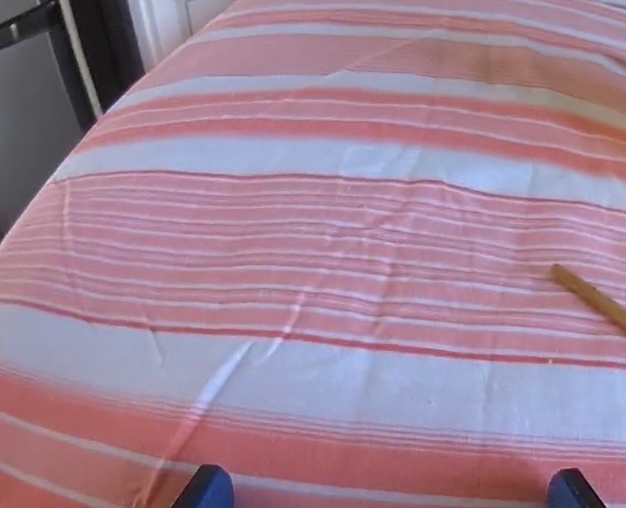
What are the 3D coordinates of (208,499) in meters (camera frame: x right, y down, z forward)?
(-0.026, 0.054, 0.093)

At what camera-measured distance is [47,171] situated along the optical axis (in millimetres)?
808

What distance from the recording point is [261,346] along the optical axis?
14.0cm

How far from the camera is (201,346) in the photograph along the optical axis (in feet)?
0.47

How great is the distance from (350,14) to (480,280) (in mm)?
316

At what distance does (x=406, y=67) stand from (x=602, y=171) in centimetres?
13.8

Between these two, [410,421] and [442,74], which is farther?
[442,74]

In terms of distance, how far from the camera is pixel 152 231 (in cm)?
18.6

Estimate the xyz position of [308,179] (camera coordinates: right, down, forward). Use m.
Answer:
(-0.002, -0.032, 0.196)

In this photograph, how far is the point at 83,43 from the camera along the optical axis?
600 mm

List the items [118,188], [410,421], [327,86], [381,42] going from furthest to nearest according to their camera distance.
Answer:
[381,42] → [327,86] → [118,188] → [410,421]

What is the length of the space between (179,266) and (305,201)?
5.5 cm

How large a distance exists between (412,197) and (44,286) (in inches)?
6.19

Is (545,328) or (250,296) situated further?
(250,296)

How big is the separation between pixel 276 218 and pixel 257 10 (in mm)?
331

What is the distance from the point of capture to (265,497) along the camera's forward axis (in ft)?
0.35

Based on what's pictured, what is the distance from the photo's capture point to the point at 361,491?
0.10 m

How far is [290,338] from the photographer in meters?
0.14

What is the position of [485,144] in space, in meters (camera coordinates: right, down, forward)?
(0.079, -0.055, 0.207)

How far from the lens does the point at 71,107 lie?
693 millimetres

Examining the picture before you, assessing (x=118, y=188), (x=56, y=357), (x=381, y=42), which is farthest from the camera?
(x=381, y=42)

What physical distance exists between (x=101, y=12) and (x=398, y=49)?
0.50 m

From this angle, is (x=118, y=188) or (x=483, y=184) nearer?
(x=483, y=184)
